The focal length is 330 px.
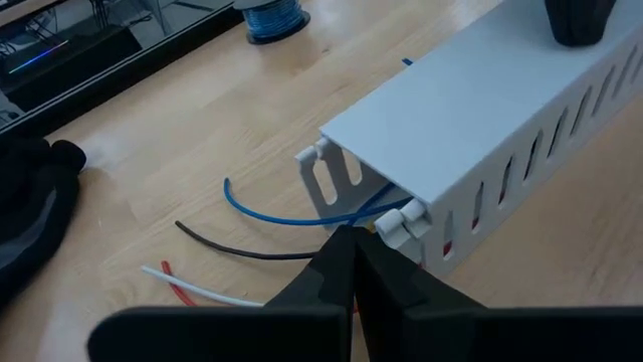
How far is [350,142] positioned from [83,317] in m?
0.147

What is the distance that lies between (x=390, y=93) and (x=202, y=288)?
0.367 feet

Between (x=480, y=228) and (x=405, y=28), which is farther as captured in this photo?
(x=405, y=28)

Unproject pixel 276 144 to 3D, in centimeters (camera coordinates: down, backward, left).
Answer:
(-2.4, -19.9, 2.9)

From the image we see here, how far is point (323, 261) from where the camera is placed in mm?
78

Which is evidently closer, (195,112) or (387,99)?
(387,99)

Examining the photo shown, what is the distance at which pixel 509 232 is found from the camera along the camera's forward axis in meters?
0.122

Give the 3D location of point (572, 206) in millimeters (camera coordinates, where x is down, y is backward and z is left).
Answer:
(9, -123, -95)

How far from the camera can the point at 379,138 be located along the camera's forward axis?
102 mm

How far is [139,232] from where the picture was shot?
0.177 metres

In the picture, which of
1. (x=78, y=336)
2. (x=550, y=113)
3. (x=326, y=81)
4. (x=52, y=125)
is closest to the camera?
(x=550, y=113)

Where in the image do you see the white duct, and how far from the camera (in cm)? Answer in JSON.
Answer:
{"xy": [472, 131], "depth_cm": 9.6}

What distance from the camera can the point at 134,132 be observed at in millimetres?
258

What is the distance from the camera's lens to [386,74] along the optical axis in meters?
0.219

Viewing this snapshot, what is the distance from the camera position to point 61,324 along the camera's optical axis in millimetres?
149

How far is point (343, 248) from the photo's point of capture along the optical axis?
0.087 metres

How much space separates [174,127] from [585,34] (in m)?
0.244

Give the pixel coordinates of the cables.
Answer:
[271, 219]

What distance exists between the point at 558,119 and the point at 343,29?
22.1 centimetres
